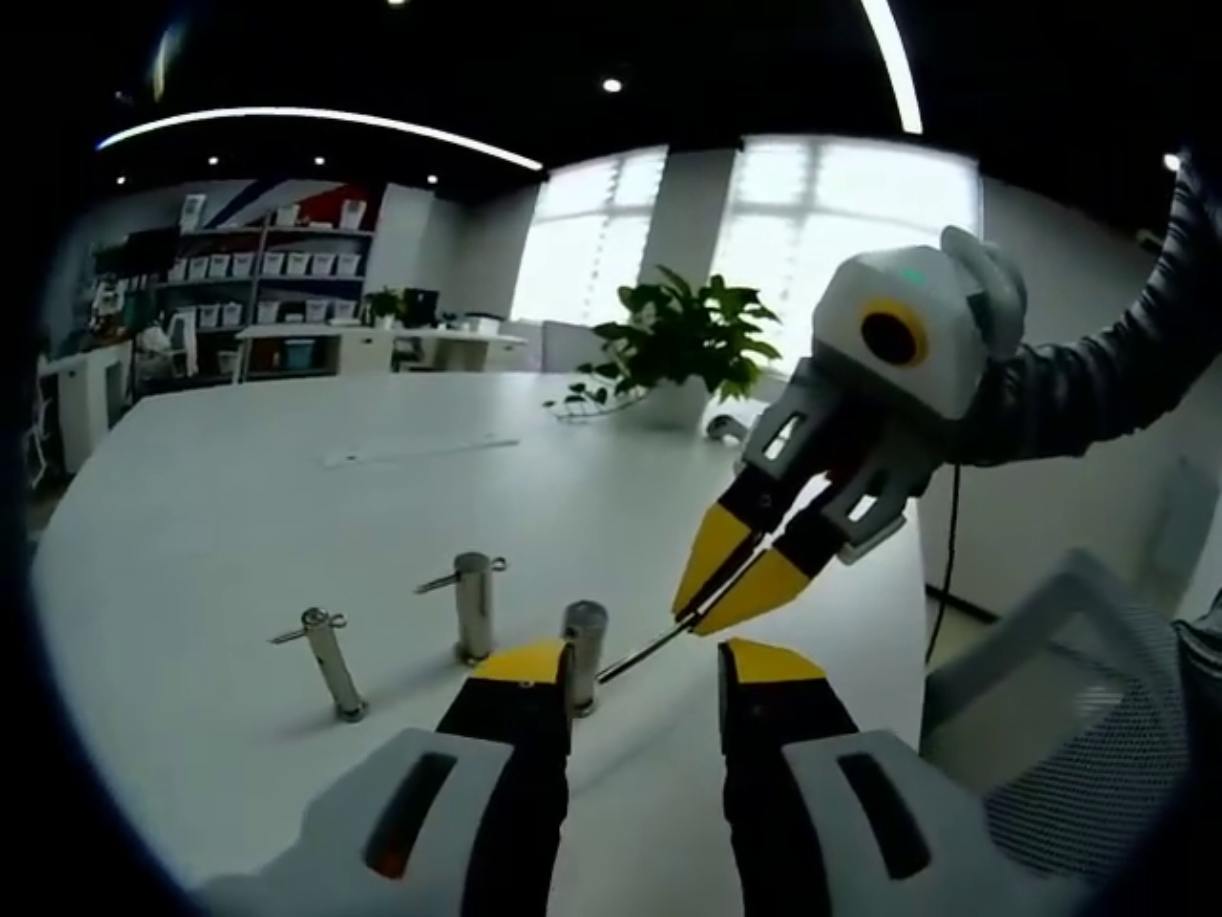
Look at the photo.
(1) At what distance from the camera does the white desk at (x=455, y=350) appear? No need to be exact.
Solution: Maybe 335 centimetres.
